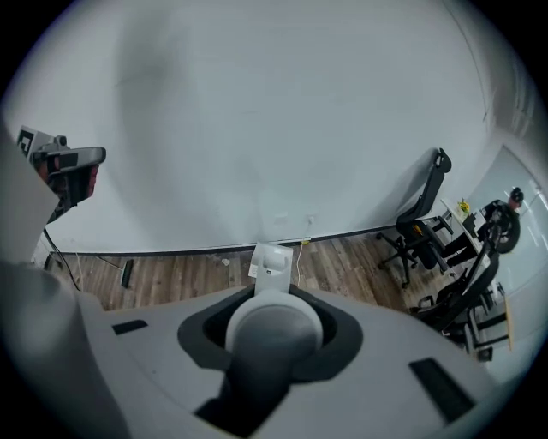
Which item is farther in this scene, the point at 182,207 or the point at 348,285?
the point at 348,285

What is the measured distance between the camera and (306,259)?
106.0 cm

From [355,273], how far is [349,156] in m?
0.968

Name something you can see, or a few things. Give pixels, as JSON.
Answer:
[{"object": "pan", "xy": [271, 261]}]

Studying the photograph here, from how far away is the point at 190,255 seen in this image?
0.983 m

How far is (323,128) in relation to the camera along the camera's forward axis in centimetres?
44.6

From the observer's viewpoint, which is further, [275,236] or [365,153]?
[275,236]

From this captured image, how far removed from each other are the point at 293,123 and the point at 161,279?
1.366 m

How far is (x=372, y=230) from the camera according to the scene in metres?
1.256

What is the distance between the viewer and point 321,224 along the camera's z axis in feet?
3.200

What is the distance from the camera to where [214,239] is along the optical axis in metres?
0.898

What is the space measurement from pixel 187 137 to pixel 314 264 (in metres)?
1.152

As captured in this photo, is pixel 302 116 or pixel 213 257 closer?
pixel 302 116

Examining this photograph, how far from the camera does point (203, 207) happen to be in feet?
2.147

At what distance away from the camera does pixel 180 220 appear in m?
0.692

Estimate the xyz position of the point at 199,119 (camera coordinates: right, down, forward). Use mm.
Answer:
(-257, -360, 348)

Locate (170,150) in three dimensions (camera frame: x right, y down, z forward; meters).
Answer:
(-0.406, -0.285, 0.396)

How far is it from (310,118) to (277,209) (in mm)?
500
